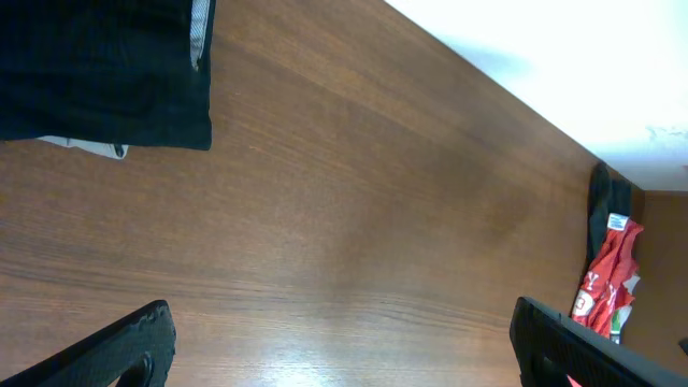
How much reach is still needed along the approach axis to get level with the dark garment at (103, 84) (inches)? 8.4 in
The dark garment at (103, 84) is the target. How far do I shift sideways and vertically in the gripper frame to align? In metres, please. left by 0.192 m / up by 0.030 m
